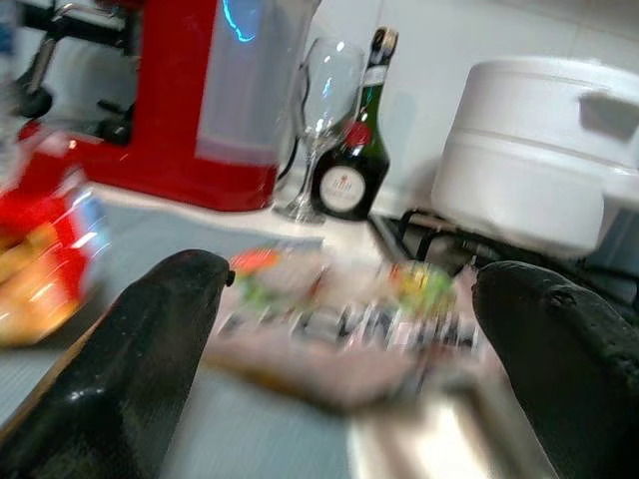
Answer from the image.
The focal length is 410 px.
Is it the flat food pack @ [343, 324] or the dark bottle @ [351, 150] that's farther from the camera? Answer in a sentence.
Seen from the camera, of the flat food pack @ [343, 324] and the dark bottle @ [351, 150] the further one is the dark bottle.
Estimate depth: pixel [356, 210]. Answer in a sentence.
From the viewpoint of this photo, pixel [356, 210] is 502 mm away.
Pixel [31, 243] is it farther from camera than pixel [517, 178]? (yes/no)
no
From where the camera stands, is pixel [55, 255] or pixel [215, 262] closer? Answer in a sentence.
Measured from the camera, the closer of pixel [55, 255] and pixel [215, 262] is pixel [215, 262].
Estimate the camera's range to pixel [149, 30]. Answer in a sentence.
Looking through the camera, pixel [149, 30] is about 351 mm away.
